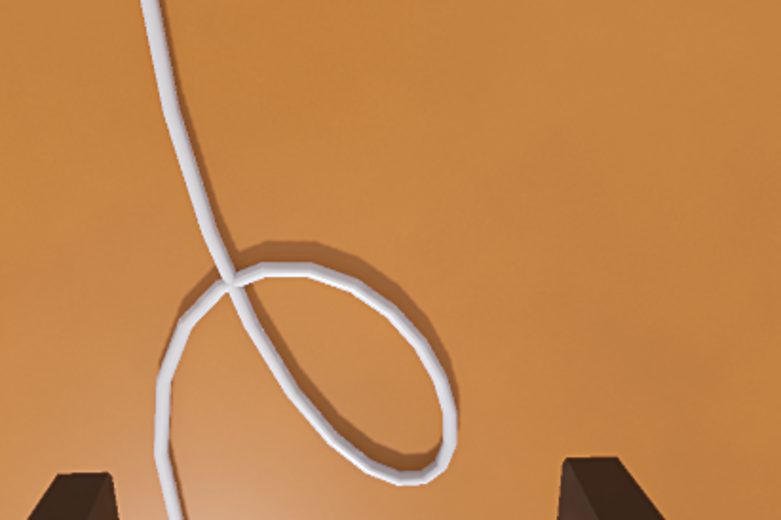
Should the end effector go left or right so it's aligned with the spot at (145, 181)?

Confirmed: left.

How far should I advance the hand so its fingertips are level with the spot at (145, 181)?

0.101 m from the fingertips.

